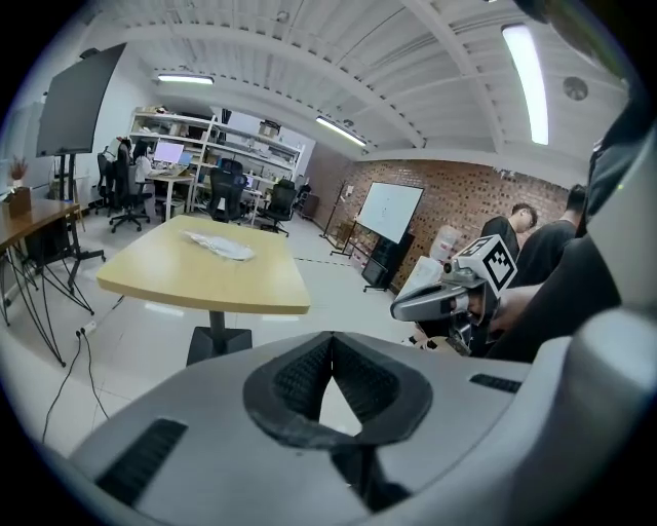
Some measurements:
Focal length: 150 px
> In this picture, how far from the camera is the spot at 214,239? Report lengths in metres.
0.463 metres
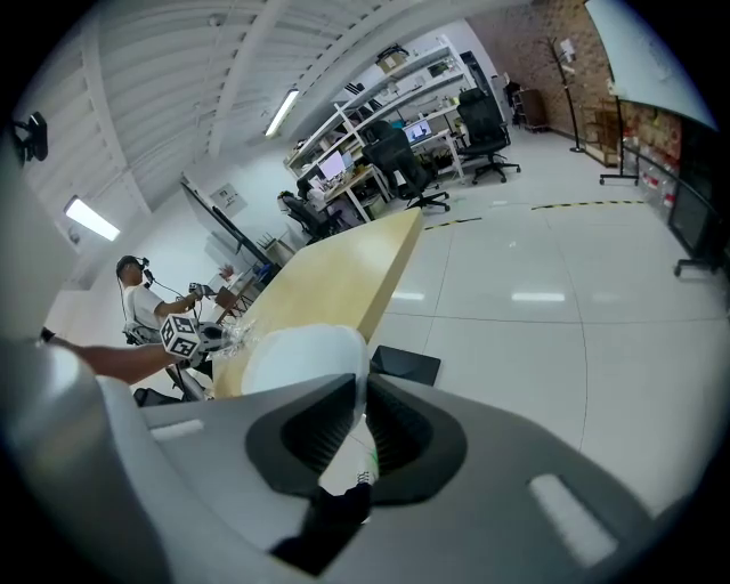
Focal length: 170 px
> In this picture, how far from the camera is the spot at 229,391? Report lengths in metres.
0.276 metres
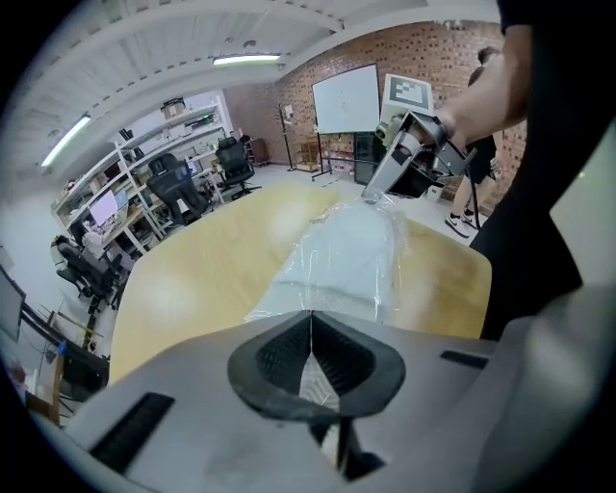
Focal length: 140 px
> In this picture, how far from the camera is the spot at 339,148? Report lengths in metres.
2.172 metres
